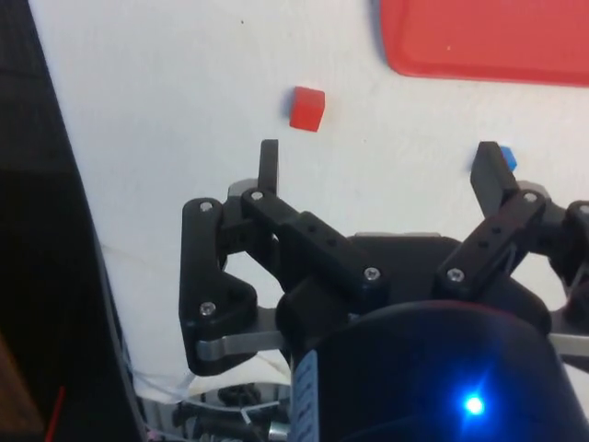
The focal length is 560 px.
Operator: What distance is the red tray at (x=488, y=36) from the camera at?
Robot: 50.1 cm
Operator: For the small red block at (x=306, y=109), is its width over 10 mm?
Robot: yes
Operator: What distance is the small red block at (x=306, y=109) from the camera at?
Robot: 52.7 cm
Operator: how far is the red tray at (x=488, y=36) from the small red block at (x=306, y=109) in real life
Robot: 17.3 cm
